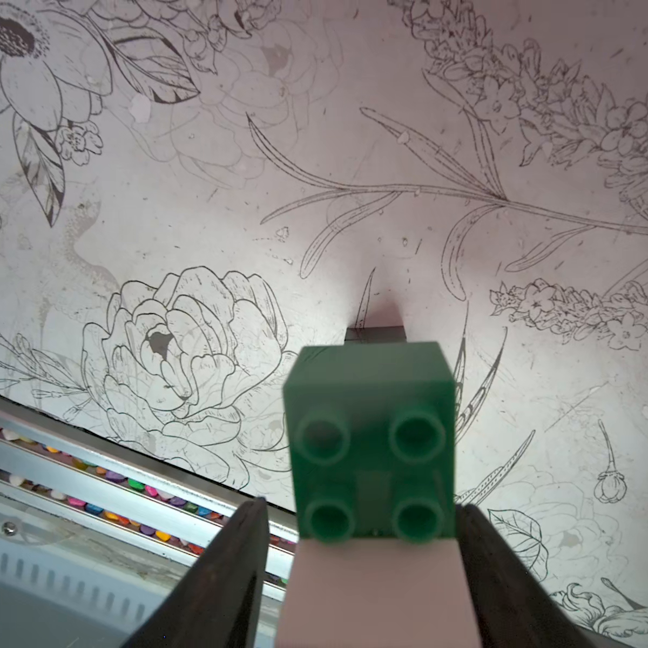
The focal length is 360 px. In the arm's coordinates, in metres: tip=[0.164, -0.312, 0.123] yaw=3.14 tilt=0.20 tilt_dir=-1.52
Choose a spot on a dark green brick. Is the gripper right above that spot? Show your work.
Dark green brick: pixel (369, 397)
Where the gripper would land: (364, 355)
Offset right in the picture ≈ 0.001 m
Offset up in the picture ≈ 0.045 m (measured parallel to the ground, though from here the point appears below the landing spot)
Picture right, in the arm's axes = (cos(yaw), sin(yaw)) = (cos(3.14), sin(3.14)) = (-1.000, 0.002)
Picture up, in the arm's axes = (-sin(yaw), cos(yaw)) = (-0.002, -1.000)
Move = offset right * picture right + offset up * picture up = 0.001 * (-1.000, 0.002) + 0.045 * (-0.002, -1.000) = (-0.001, -0.045) m
Goal = tip + move = (0.164, -0.312) + (-0.001, -0.045) = (0.163, -0.357) m
Length of the move = sqrt((-0.001)^2 + (-0.045)^2) = 0.045 m
Lined up (within 0.02 m)? 0.045 >= 0.02, so no
